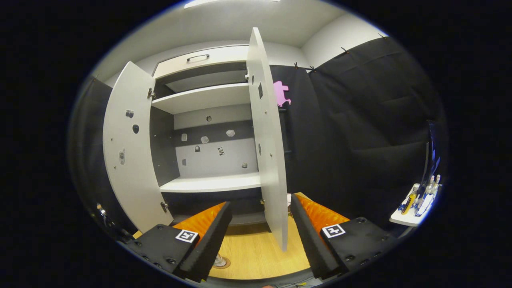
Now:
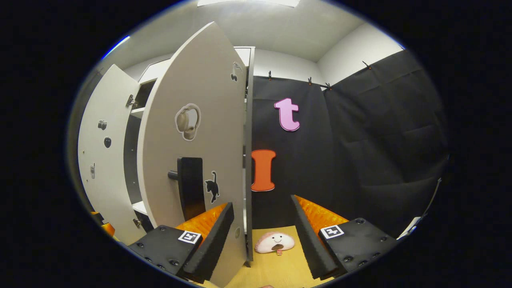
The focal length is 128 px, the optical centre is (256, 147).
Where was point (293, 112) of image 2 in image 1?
[284, 91]
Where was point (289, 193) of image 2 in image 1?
[290, 161]
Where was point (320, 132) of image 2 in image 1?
[309, 107]
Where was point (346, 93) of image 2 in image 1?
[328, 74]
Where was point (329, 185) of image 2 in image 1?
[323, 151]
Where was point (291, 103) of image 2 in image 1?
[281, 84]
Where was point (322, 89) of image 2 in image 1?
[307, 71]
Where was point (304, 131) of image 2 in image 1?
[295, 107]
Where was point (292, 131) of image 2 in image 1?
[285, 107]
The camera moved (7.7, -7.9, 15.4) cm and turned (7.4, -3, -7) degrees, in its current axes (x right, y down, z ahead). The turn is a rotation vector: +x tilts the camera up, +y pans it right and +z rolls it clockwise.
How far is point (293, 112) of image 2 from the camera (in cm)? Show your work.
Same point in image 1: (284, 91)
Lens distortion: too large to triangulate
Depth ≈ 92.1 cm
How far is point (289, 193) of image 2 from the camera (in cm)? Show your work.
Same point in image 1: (290, 161)
Lens distortion: too large to triangulate
Depth ≈ 85.1 cm
